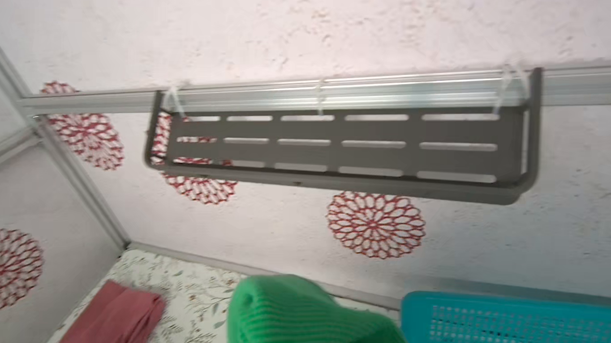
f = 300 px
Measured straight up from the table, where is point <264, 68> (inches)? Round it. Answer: ~17 inches.
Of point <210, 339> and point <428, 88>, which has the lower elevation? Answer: Point <210, 339>.
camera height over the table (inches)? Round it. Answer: ~22 inches.
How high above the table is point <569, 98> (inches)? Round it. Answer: ~16 inches.
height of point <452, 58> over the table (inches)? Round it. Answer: ~17 inches.
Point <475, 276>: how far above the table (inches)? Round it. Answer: ~3 inches.
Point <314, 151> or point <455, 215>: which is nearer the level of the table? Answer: Point <455, 215>.
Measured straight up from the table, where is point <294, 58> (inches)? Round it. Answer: ~18 inches.
